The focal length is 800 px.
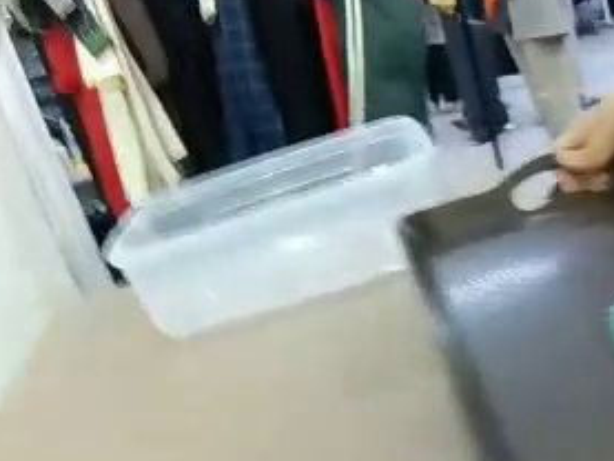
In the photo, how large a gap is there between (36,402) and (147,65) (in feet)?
4.387

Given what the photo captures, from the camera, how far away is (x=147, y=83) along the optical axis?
1.950 metres

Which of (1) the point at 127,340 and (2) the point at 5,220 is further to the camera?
(2) the point at 5,220

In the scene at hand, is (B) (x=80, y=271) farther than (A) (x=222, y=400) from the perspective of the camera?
Yes

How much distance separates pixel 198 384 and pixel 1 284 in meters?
1.458

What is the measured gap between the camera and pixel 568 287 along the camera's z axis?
0.497 m

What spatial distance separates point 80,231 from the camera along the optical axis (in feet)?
7.629

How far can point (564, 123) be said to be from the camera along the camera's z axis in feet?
10.700

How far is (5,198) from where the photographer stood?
6.182 feet

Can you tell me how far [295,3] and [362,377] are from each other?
1.423 metres

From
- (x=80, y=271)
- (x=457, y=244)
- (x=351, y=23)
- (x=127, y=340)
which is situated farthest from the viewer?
(x=80, y=271)

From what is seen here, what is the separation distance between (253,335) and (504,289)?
273 millimetres

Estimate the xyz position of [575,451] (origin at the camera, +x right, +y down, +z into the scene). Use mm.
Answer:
(130, 104, 359)

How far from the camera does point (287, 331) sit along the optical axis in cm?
70.4

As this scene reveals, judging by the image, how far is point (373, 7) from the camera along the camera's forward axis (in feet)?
5.832

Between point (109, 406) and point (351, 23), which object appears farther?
point (351, 23)

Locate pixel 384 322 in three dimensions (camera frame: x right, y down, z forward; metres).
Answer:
(0.065, 0.076, 0.663)

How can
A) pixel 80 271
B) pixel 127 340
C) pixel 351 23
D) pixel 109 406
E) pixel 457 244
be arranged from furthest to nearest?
1. pixel 80 271
2. pixel 351 23
3. pixel 127 340
4. pixel 109 406
5. pixel 457 244

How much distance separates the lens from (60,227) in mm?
2191

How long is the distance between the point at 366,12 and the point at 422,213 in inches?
49.26

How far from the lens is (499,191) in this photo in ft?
2.034

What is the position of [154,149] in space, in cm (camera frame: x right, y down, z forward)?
(-38.8, -20.9, 200.7)

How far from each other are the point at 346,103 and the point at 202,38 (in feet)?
1.290
